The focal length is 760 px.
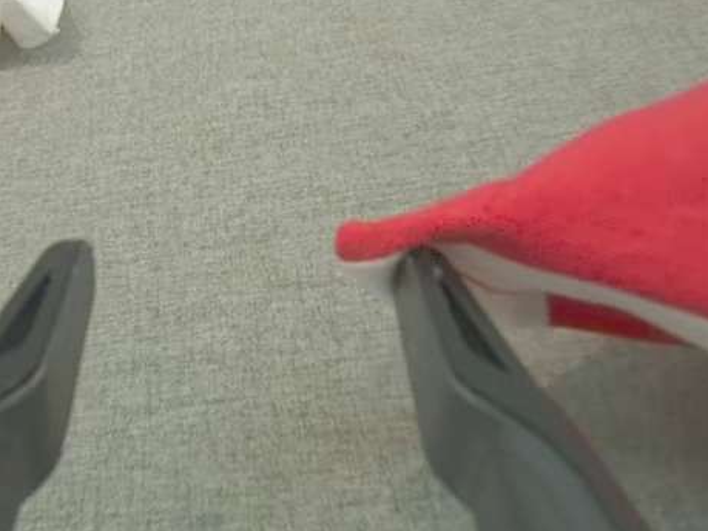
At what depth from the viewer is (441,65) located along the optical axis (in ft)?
0.776

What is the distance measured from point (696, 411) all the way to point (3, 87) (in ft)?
0.738

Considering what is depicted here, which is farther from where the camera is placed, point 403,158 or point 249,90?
point 249,90

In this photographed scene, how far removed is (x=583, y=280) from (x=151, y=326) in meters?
0.105

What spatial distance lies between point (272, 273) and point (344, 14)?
117 millimetres

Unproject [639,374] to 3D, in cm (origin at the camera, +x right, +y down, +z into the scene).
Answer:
(5.7, 2.2, 16.7)

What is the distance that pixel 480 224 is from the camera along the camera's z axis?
0.106 meters

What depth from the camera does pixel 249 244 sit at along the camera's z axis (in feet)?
0.632

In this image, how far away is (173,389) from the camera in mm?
167

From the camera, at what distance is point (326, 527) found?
0.149 m

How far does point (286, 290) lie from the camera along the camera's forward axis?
183 millimetres

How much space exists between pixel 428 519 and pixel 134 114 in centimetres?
15.0

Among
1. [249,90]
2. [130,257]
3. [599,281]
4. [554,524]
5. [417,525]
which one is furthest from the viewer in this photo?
[249,90]

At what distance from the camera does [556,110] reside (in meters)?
0.220

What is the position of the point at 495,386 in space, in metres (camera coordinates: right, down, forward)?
(0.015, 0.013, 0.085)

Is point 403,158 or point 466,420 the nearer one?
point 466,420

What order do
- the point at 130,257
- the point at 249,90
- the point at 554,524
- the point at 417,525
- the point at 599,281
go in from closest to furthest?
1. the point at 554,524
2. the point at 599,281
3. the point at 417,525
4. the point at 130,257
5. the point at 249,90

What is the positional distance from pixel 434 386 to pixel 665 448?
8.5 cm

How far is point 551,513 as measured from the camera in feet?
0.240

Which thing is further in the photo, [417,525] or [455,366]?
[417,525]

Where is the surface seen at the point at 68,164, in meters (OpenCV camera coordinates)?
(-0.085, -0.030, 0.216)

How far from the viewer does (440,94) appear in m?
0.227

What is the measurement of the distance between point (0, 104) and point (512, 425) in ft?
0.724
